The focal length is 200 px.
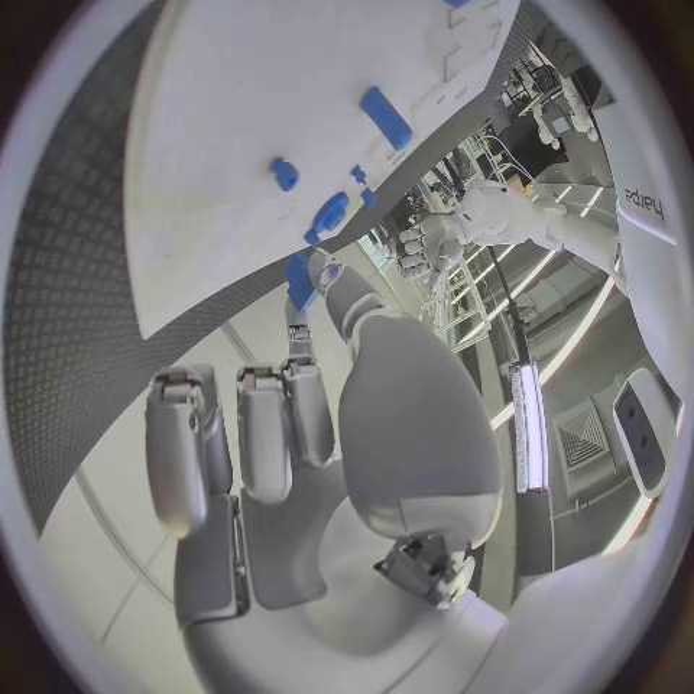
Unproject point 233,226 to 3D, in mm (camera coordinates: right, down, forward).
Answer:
(-84, -76, 130)

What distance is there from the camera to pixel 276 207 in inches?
6.26

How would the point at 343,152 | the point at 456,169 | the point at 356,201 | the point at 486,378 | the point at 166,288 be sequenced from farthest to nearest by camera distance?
the point at 486,378 > the point at 456,169 > the point at 356,201 > the point at 343,152 > the point at 166,288

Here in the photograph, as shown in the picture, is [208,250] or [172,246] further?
[208,250]

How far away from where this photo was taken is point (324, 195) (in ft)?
0.701

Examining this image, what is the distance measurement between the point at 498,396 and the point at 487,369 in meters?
0.481

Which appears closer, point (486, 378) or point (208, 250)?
point (208, 250)

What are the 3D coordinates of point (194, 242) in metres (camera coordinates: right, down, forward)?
(-0.100, -0.058, 0.105)

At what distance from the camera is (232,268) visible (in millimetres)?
181

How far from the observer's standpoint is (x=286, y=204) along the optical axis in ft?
0.549

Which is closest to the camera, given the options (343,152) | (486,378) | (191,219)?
(191,219)

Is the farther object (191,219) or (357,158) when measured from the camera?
(357,158)

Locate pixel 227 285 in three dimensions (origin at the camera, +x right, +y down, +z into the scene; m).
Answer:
(-0.139, -0.061, 0.213)

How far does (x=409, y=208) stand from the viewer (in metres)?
1.654

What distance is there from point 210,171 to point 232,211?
0.183 feet

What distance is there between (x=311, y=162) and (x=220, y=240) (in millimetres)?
90

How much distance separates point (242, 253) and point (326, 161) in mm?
110

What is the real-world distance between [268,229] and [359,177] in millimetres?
123

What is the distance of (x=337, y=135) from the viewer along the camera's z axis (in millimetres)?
117

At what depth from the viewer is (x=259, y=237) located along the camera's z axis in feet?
0.590

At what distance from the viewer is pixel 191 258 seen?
114 millimetres

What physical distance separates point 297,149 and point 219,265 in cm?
11.0

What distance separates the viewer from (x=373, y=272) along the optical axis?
1392 mm
